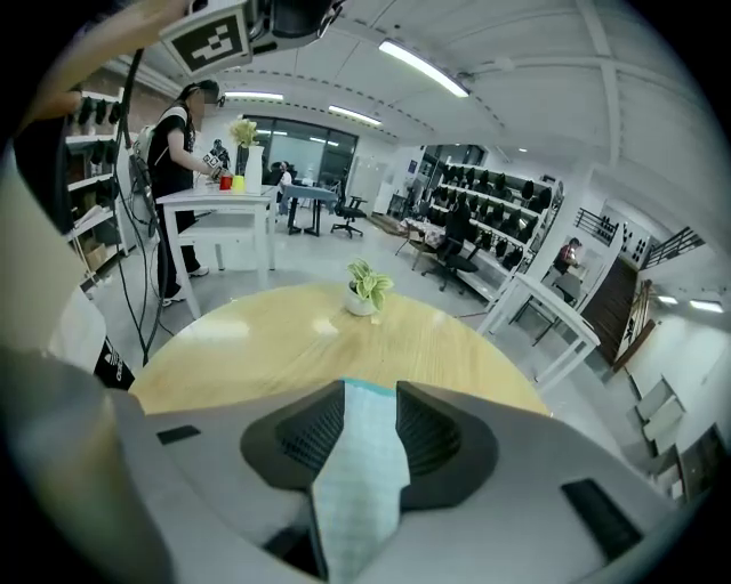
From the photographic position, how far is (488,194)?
82.61 inches

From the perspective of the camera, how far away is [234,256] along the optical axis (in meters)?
1.642

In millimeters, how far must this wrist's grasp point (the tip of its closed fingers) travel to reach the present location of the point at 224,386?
153

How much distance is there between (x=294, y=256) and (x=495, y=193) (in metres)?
2.988

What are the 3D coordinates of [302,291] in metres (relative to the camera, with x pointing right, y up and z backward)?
(-0.115, 0.009, -0.290)

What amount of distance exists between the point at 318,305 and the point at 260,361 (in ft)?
0.410

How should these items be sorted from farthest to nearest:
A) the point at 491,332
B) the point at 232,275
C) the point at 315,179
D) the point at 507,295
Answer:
1. the point at 315,179
2. the point at 491,332
3. the point at 232,275
4. the point at 507,295

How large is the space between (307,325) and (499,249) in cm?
266.1

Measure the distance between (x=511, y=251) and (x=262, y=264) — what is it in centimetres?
277.9

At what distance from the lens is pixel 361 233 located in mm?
3479

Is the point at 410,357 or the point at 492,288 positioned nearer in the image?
the point at 410,357

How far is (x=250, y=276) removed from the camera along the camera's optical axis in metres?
1.443

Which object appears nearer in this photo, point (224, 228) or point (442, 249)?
point (224, 228)

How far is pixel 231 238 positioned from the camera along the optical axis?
754mm

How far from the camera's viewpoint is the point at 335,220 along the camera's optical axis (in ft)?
12.801

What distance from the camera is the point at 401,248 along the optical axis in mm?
3288

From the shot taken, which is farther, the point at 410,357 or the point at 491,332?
the point at 491,332

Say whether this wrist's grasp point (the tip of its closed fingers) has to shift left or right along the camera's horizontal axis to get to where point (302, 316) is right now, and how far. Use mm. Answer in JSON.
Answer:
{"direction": "left", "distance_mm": 91}

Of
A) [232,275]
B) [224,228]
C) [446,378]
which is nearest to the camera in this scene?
[446,378]

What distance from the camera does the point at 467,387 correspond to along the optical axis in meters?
0.216

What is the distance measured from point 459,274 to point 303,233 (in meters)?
2.744

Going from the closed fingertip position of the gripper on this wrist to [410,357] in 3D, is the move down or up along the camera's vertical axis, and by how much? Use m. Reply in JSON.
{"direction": "down", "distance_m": 0.036}

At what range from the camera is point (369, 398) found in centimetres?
17.7

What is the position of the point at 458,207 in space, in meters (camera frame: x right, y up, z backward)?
(1.348, 1.342, -2.244)

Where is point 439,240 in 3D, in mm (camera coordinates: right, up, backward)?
(1045, 836, -2378)

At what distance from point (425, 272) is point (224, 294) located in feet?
8.379

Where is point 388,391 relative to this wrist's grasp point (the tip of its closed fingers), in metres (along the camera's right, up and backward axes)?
(0.031, -0.060, -0.083)
